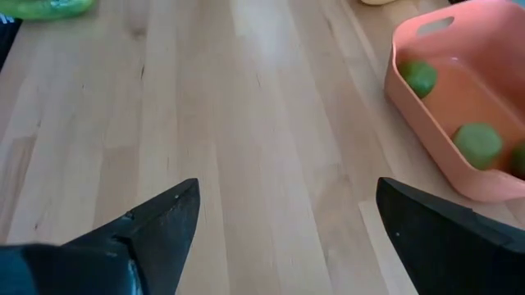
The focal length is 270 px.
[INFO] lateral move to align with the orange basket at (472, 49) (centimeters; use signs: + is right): +24.8
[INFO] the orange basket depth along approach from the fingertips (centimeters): 25.0
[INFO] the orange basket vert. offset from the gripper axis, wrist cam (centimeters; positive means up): +5.4
